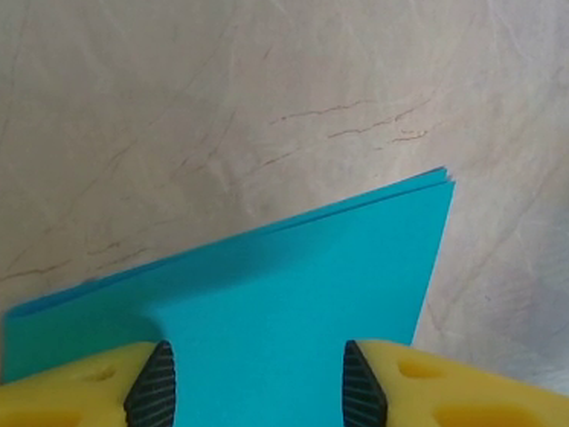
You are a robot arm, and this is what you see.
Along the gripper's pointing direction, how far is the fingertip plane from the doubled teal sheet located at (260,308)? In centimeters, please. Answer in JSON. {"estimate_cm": 1.4}
